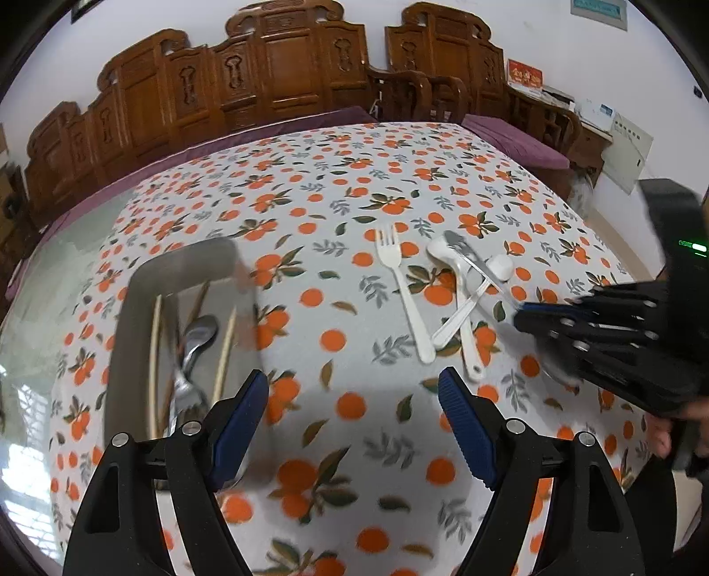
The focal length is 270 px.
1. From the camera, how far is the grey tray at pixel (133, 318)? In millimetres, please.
192 millimetres
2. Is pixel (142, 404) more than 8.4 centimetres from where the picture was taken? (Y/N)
Y
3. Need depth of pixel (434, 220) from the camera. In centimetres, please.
31.5 centimetres
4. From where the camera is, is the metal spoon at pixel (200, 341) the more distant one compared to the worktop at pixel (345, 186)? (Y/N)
N
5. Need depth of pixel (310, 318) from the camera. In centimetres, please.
23.4 centimetres
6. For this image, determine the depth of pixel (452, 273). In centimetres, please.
26.1 centimetres
